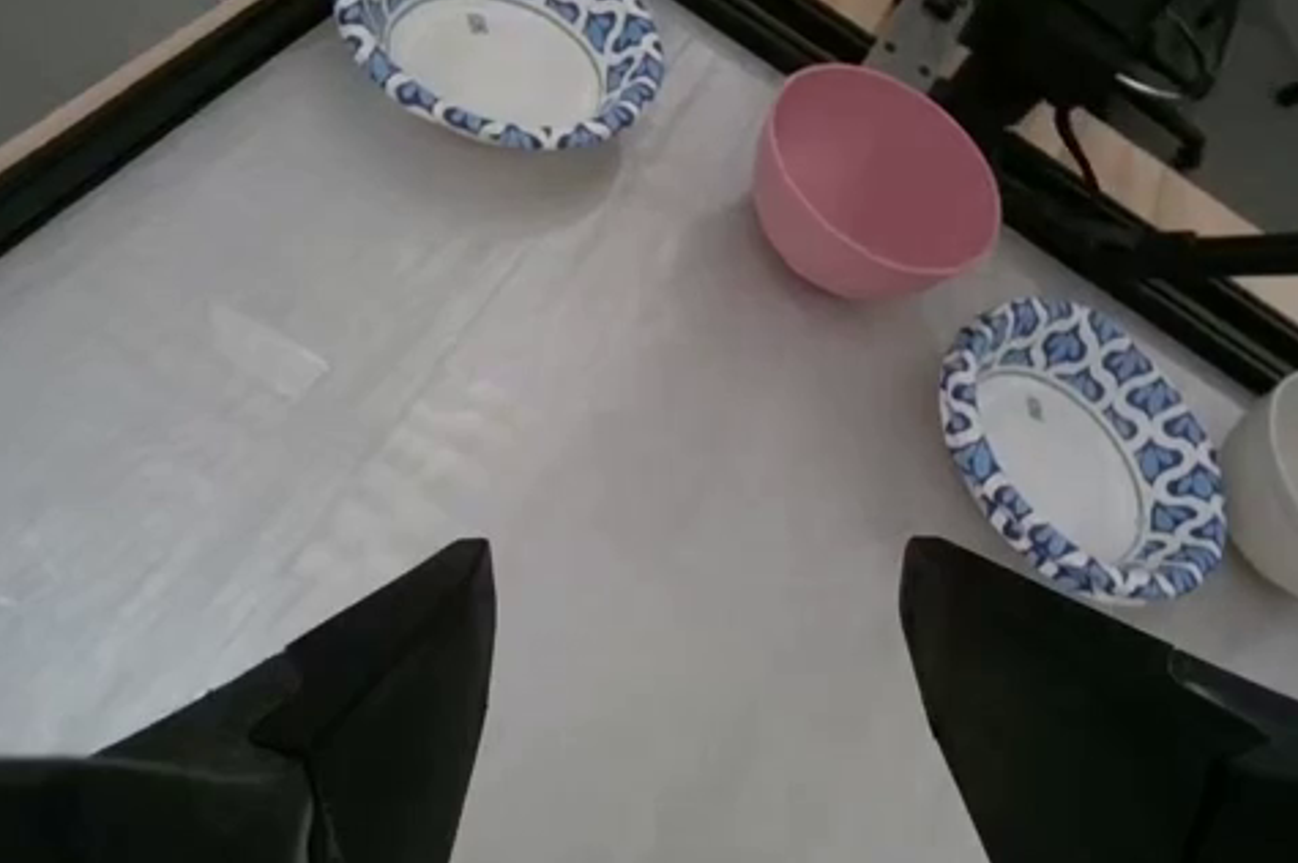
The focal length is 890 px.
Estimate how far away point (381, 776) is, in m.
0.070
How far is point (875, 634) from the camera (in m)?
0.442
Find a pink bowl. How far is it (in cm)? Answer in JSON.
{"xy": [873, 176], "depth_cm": 54.4}
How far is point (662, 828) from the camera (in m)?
0.364
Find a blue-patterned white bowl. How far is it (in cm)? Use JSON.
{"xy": [1075, 435], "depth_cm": 53.5}
